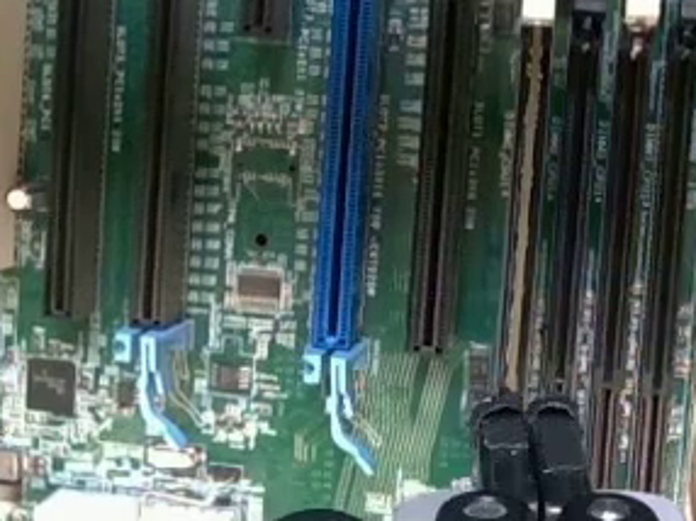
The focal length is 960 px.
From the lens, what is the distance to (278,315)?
21.9 cm

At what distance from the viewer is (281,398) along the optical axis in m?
0.22

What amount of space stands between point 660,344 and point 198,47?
0.391 feet

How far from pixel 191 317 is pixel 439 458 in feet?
0.21

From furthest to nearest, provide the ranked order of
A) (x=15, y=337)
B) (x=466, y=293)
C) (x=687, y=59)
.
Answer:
1. (x=15, y=337)
2. (x=466, y=293)
3. (x=687, y=59)

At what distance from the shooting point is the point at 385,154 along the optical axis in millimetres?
209

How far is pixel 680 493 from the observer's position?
0.668ft

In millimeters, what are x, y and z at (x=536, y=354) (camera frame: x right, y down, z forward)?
(41, 20, 206)

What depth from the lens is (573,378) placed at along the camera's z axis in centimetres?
20.5

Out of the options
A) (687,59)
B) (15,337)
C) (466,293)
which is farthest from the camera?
(15,337)

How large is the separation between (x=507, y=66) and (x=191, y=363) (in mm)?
97

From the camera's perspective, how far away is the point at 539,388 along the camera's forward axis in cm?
20.7

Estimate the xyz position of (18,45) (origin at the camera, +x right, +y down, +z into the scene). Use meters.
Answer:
(-0.073, -0.048, 0.217)

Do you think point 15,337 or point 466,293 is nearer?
point 466,293

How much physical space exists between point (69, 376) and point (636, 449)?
12.8 cm

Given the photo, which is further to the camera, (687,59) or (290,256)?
(290,256)

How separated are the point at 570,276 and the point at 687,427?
0.134 ft

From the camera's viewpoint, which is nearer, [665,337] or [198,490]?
[665,337]

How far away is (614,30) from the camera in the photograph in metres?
0.19

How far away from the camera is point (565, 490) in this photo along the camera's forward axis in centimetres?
12.7

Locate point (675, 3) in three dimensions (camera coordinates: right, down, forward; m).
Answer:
(0.068, -0.053, 0.191)

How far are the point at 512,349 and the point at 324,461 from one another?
0.05 m

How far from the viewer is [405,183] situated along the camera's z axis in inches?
8.23
